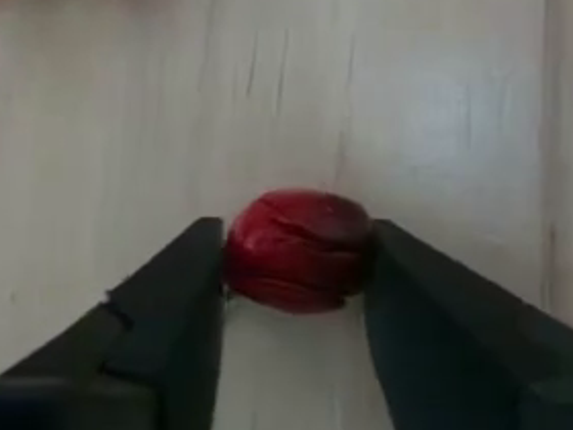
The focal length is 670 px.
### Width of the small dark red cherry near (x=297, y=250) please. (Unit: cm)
The small dark red cherry near (x=297, y=250): about 2.1 cm.

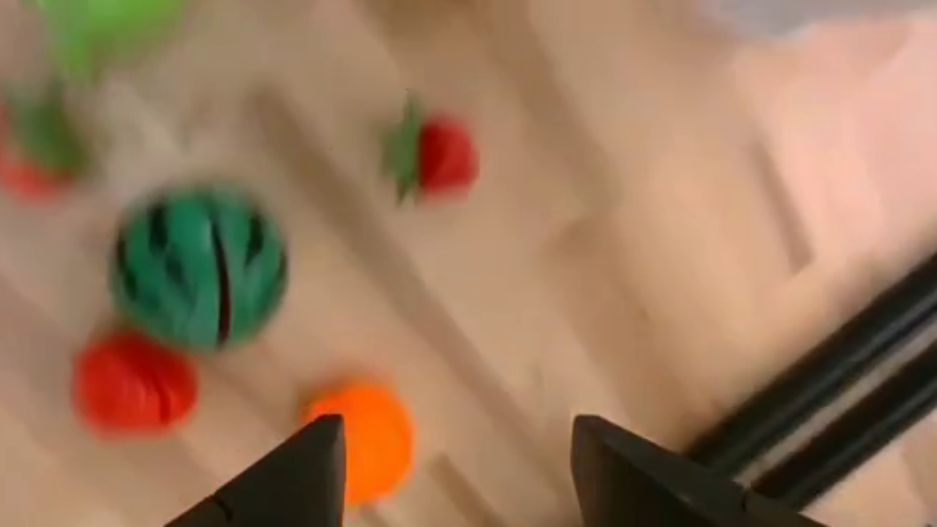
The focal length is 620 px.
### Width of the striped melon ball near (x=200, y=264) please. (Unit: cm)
The striped melon ball near (x=200, y=264): about 5.7 cm.

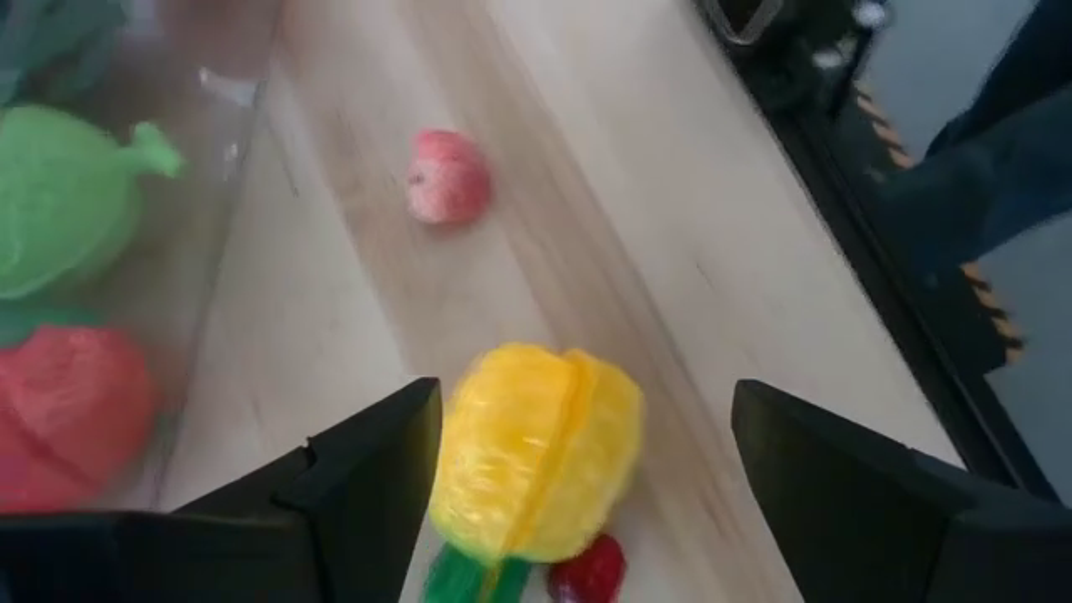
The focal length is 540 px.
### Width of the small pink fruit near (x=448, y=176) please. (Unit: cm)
The small pink fruit near (x=448, y=176): about 2.4 cm.

